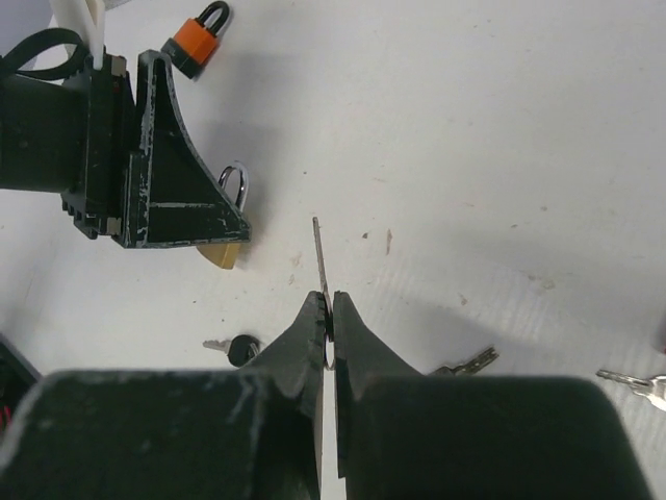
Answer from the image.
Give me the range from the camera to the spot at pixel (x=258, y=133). About 31.8 cm.
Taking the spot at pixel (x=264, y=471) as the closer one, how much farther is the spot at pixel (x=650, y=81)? by 15.8 cm
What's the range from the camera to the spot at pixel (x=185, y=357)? It's roughly 31.1 cm from the lens.
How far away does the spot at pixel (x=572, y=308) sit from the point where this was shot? I'd say 19.1 cm.
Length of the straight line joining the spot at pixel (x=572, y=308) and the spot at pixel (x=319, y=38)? approx 25.3 cm
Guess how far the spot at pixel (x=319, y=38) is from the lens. I'd estimate 30.5 cm.
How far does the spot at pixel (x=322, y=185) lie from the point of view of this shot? The spot at pixel (x=322, y=185) sits about 27.8 cm away.
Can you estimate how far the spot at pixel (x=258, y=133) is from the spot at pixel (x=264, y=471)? 31.0 cm
